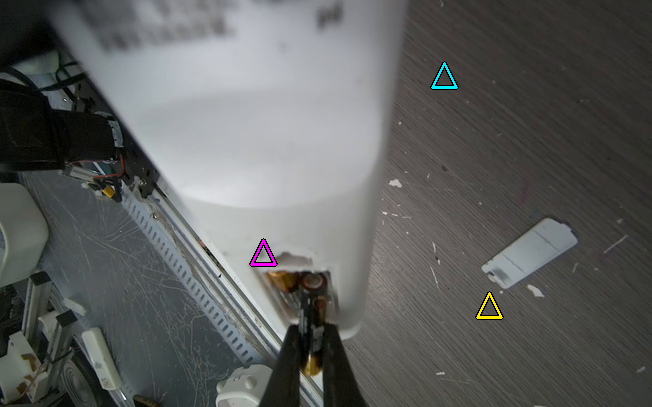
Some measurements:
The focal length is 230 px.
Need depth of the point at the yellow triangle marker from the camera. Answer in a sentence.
The point at the yellow triangle marker is at a depth of 7.9 in.
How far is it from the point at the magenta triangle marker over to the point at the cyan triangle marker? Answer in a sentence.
The Euclidean distance from the point at the magenta triangle marker to the point at the cyan triangle marker measures 7.9 in.
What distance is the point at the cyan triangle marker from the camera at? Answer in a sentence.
From where the picture was taken, the point at the cyan triangle marker is about 7.2 in away.
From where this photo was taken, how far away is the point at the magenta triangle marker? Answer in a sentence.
The camera sees the point at the magenta triangle marker at a depth of 2.5 in.
